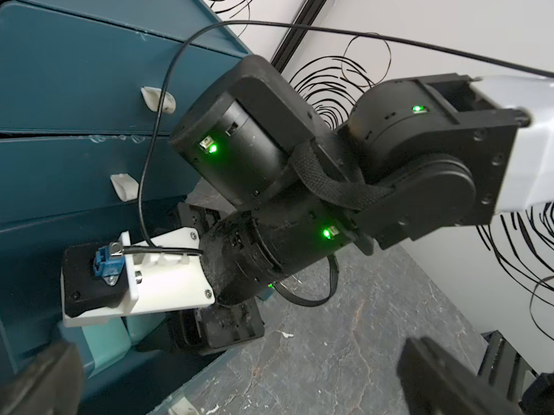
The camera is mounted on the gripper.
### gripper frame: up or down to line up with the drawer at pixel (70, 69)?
Up

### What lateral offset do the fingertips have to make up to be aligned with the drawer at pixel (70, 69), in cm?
Left 9.4 cm

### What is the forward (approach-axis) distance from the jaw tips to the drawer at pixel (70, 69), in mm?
129 mm

